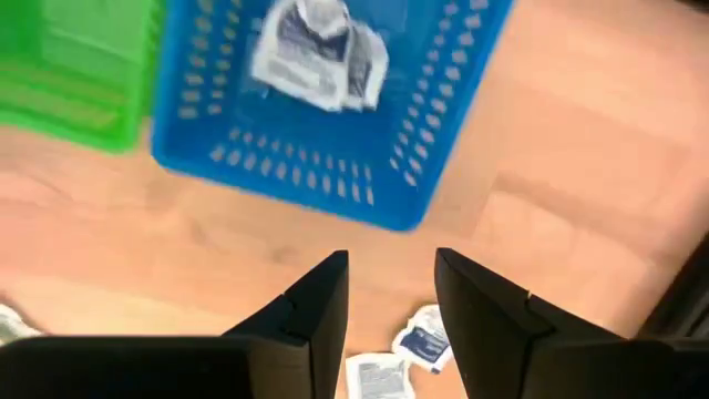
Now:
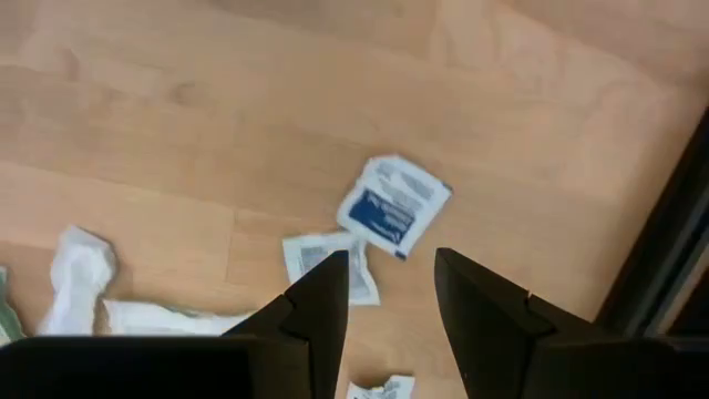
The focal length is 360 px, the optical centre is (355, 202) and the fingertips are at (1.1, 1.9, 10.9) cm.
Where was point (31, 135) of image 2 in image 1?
[157, 278]
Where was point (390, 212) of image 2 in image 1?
[431, 342]
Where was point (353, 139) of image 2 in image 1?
[411, 291]
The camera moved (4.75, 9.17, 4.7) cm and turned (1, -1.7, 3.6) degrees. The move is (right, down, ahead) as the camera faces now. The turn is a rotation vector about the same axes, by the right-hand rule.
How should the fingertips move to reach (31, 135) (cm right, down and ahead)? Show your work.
In image 1: (157, 278)
Lens distortion: small
With the camera's turn undone = (157, 278) rotated by (-1, 1.7, -3.6) degrees = (175, 295)
Parallax in y = 295 - 135 = 160 px
Pixels from centre = 295 - 202 = 93 px
Depth = (focal length · move down - pixels from centre · move ahead) / parallax = (360 · 9.17 - 93 · 4.7) / 160 = (3301.2 - 437.1) / 160 = 2864.1 / 160 = 17.9 cm
Right of the camera ≈ -16.3 cm
Down from the camera ≈ -3.4 cm
Offset = (right, down, depth) - fingertips = (-16.3, -3.4, 17.9) - (1.1, 1.9, 10.9) = (-17.4, -5.3, 7.0) cm
Would the fingertips close on that exact spot? no
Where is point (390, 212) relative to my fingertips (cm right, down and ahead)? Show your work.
In image 1: (431, 342)
Lens distortion: small
With the camera's turn undone = (431, 342) rotated by (-1, 1.7, -3.6) degrees = (452, 345)
Parallax in y = 345 - 212 = 133 px
Pixels from centre = 345 - 202 = 143 px
Depth = (focal length · move down - pixels from centre · move ahead) / parallax = (360 · 9.17 - 143 · 4.7) / 133 = (3301.2 - 672.1) / 133 = 2629.1 / 133 = 19.8 cm
Right of the camera = (x - centre x) · depth / focal length = (390 - 355) · 19.8 / 360 = 1.9 cm
Down from the camera = (y - centre y) · depth / focal length = (212 - 202) · 19.8 / 360 = 0.6 cm
Offset = (right, down, depth) - fingertips = (1.9, 0.6, 19.8) - (1.1, 1.9, 10.9) = (0.8, -1.3, 8.9) cm
Would the fingertips close on that exact spot? no
